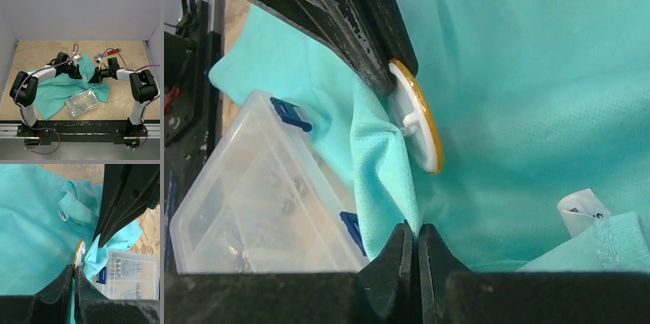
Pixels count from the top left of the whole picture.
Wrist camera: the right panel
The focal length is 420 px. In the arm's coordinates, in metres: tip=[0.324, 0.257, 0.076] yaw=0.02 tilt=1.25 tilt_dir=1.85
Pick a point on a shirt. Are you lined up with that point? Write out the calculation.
Shirt: pixel (606, 31)
Spot straight below the gripper: (473, 242)
Gap right in the picture ≈ 0.065 m
Gap up in the picture ≈ 0.089 m
Picture right, in the arm's axes = (cos(yaw), sin(yaw)) = (cos(0.02), sin(0.02)) = (1.000, 0.020)
Picture up, in the arm's axes = (-sin(yaw), cos(yaw)) = (-0.020, 1.000)
Move = gap right × picture right + gap up × picture up = 0.065 × (1.000, 0.020) + 0.089 × (-0.020, 1.000) = (0.063, 0.090) m
New position = tip + move = (0.324, 0.257) + (0.063, 0.090) = (0.387, 0.347) m
Length of the move = √(0.063² + 0.090²) = 0.110 m
Lined up (within 0.02 m)? 0.110 ≥ 0.02, so no
